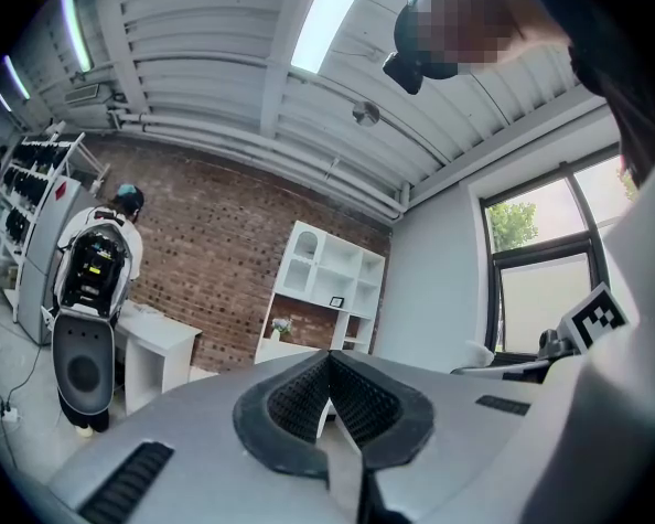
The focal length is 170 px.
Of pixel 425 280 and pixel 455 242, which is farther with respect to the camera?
pixel 425 280

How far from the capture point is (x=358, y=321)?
68.07 inches

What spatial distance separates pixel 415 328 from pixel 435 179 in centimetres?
162.0

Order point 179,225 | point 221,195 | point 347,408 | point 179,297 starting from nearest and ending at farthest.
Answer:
point 347,408 → point 179,297 → point 179,225 → point 221,195

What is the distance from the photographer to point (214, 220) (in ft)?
4.67

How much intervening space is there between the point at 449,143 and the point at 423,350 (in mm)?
2026

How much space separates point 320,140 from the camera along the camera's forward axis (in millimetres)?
1600

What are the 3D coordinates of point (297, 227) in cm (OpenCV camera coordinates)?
(-26.0, -29.5, 140.0)

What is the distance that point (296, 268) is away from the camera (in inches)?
52.99

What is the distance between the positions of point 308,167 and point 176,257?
5.123 feet

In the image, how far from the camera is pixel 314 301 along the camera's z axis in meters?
1.36

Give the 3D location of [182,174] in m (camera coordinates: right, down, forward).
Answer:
(-1.561, -0.955, 1.340)

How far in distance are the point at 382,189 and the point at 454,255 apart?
122.7 centimetres

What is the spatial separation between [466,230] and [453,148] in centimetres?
85.9

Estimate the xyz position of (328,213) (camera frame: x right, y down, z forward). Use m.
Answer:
(0.007, -0.572, 1.913)

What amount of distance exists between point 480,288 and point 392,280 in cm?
103.6

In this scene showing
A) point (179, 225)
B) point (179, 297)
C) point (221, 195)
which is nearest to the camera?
point (179, 297)

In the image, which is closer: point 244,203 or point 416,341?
point 416,341

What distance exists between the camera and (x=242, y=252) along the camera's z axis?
4.855 ft

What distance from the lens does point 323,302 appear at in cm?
162.3

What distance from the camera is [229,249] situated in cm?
144.0

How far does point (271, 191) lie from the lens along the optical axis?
1.70m
